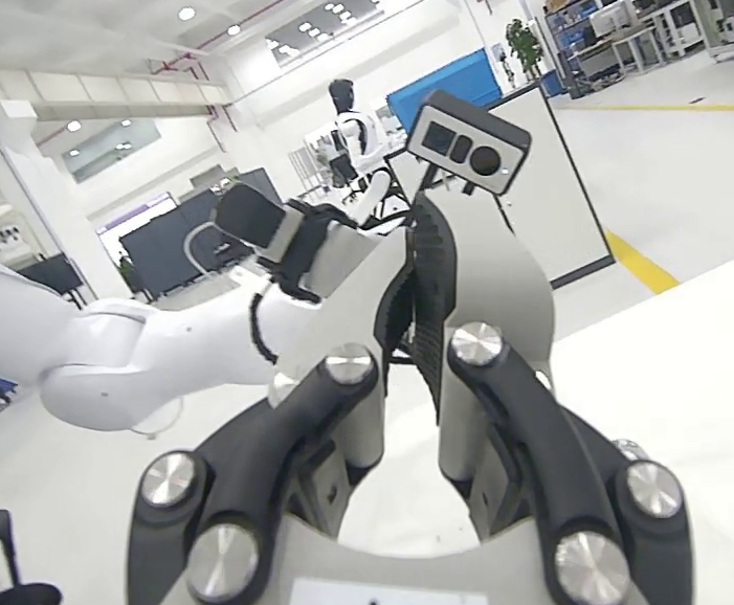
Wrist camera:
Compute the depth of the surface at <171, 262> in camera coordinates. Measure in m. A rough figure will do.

6.77

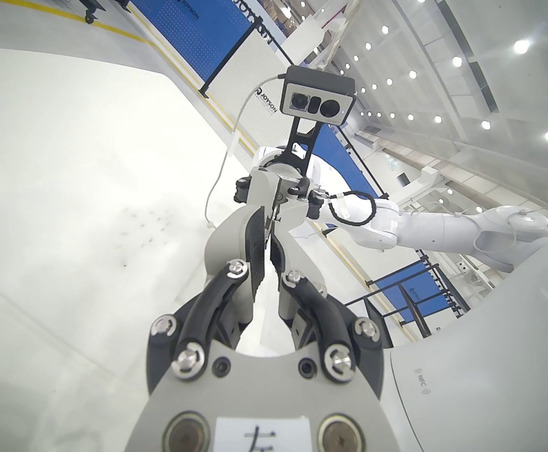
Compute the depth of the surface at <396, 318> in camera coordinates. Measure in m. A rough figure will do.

3.37

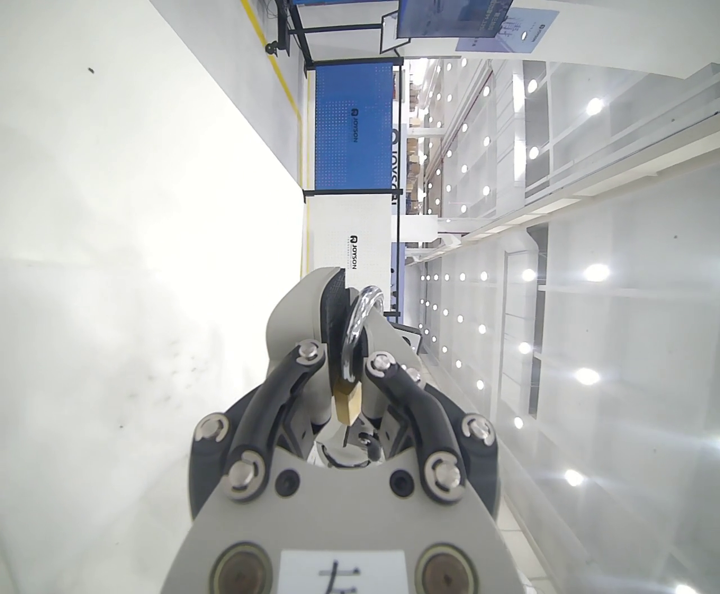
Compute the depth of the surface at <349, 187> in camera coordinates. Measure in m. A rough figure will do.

3.13

